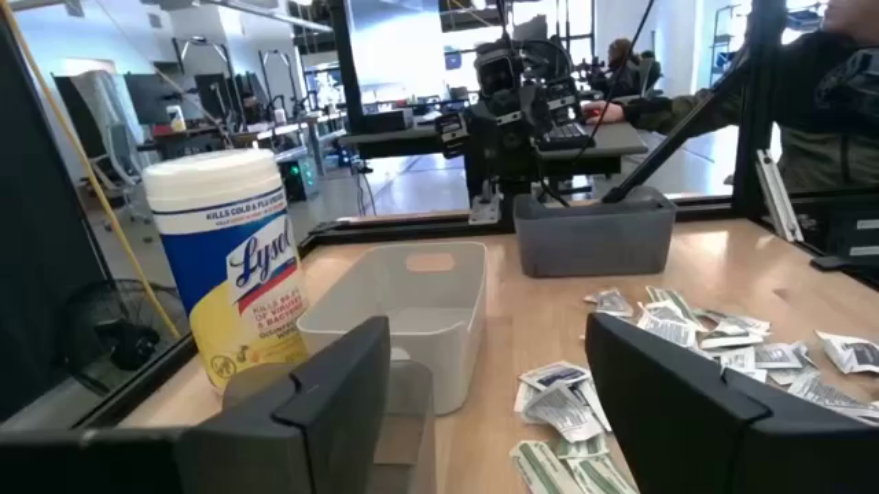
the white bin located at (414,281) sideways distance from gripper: Left by 4.5 centimetres.
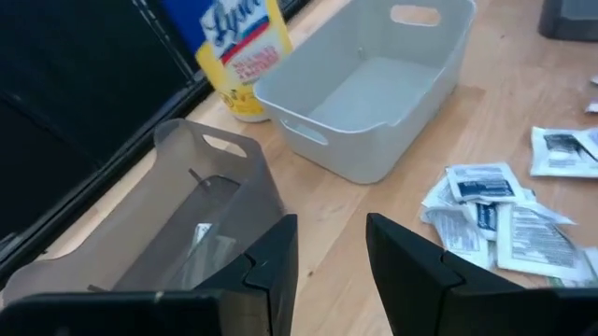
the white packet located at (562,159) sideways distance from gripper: Right by 19.4 centimetres.
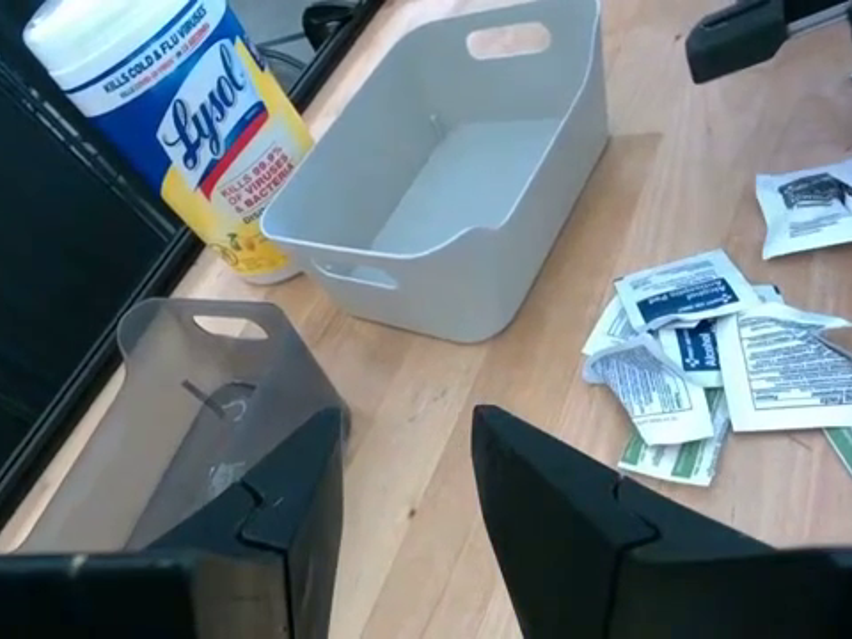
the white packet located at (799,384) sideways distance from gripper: Right by 15.9 centimetres.
